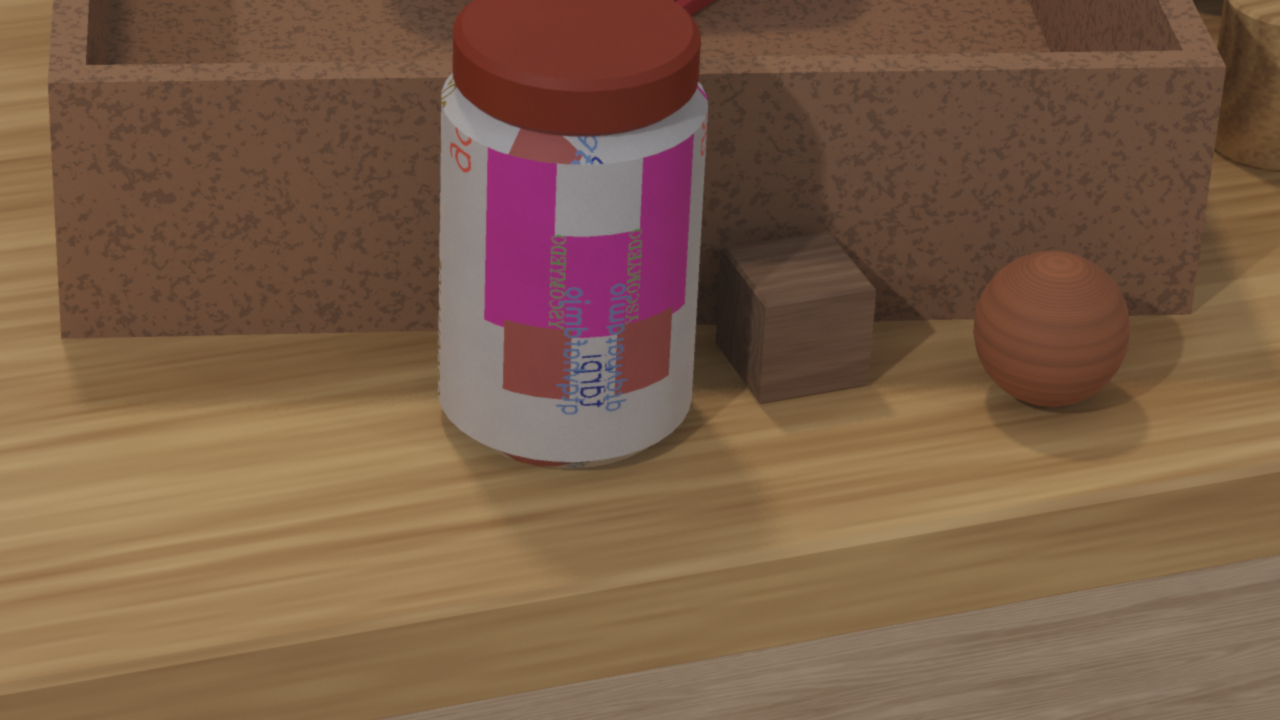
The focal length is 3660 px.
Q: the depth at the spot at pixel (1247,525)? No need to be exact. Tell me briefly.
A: Estimated at 0.93 m.
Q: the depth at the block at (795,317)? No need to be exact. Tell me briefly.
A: 0.92 m.
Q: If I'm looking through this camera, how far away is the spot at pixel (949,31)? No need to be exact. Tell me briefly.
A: 1.11 m, roughly.
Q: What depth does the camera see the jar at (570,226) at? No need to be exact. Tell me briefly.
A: Roughly 0.86 m.
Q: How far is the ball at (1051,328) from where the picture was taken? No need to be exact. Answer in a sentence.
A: It's about 0.92 m away.
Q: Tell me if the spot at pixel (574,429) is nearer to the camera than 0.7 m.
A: No.
